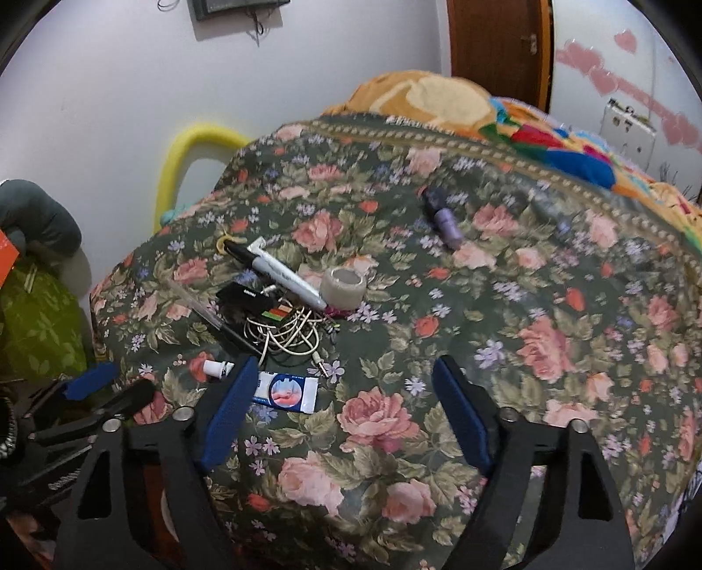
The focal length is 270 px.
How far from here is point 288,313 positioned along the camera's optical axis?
0.216m

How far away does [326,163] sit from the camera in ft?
1.388

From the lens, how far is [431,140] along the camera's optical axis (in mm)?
359

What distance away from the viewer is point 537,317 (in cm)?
20.2

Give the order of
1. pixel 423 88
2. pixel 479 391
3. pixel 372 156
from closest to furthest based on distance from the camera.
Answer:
1. pixel 479 391
2. pixel 372 156
3. pixel 423 88

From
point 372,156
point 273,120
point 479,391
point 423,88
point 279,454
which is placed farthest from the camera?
point 273,120

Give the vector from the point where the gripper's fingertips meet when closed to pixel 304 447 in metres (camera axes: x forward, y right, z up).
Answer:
(0.041, -0.028, -0.077)

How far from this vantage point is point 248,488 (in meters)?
0.158

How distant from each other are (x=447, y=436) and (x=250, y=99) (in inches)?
48.05

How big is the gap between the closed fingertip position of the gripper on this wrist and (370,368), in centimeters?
8.5

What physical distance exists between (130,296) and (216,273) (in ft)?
0.503

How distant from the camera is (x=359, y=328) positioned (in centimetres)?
23.3

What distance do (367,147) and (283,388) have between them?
39.1 cm

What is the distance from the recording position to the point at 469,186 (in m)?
0.307

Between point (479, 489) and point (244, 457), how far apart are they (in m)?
0.175

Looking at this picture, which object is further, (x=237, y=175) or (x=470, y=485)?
(x=237, y=175)

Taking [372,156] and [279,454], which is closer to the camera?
[279,454]

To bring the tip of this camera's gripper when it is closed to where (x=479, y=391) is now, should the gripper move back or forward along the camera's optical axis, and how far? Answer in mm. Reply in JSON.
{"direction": "back", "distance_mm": 47}

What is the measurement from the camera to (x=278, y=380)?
203 mm

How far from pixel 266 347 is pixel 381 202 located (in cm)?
23.0

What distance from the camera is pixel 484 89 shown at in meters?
1.705

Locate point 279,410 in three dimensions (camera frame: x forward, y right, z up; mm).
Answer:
(195, -49, -94)

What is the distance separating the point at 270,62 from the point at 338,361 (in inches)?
48.48

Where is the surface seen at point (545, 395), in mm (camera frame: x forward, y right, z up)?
(158, 162, -84)

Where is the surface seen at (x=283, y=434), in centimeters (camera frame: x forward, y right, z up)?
(18.0, -4.4, -10.8)

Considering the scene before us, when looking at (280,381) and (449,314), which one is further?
(449,314)

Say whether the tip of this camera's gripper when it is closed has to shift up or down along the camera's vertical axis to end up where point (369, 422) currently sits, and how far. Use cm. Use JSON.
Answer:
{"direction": "down", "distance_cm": 5.9}
